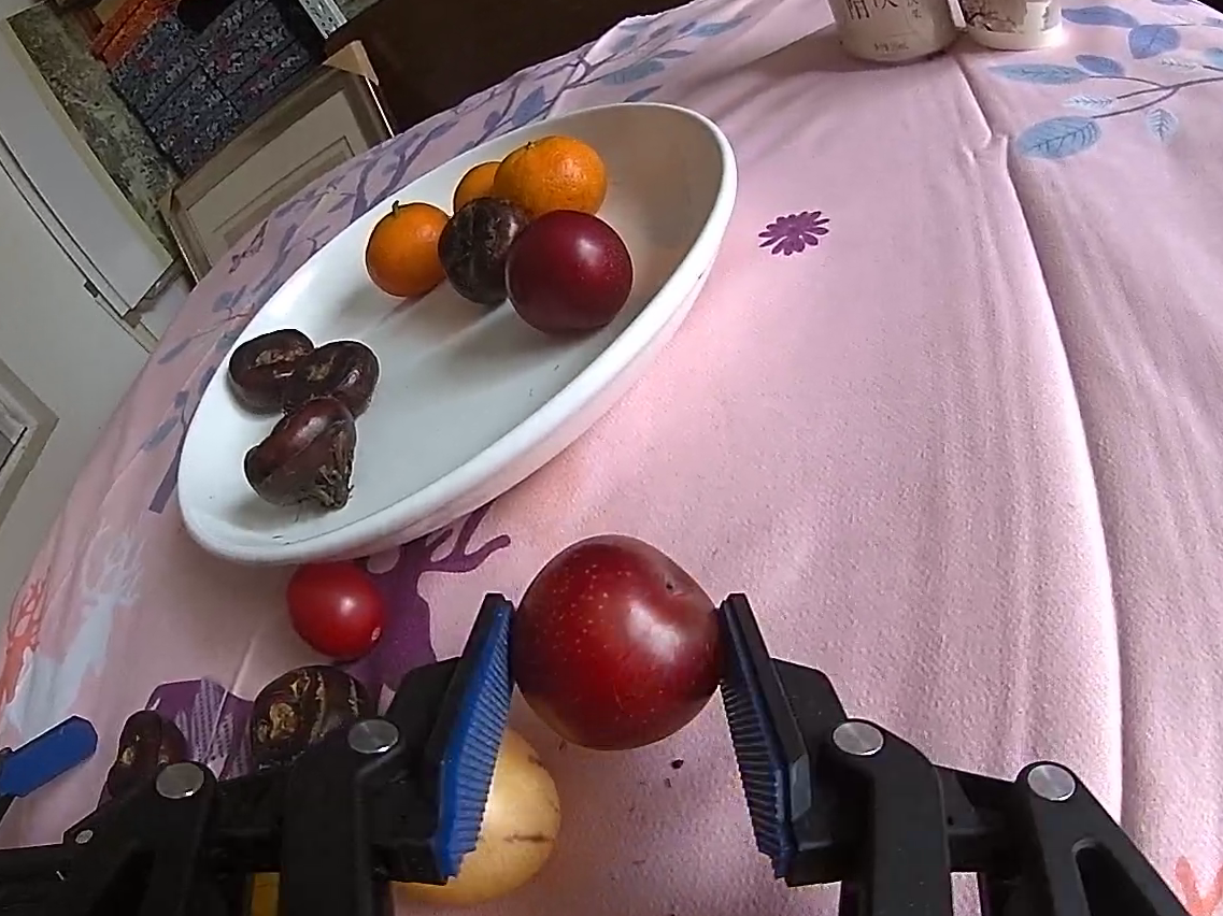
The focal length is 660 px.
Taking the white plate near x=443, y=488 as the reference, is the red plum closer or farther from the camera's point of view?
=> Closer.
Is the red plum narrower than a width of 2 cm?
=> No.
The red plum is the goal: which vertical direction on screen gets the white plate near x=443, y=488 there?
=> Down.
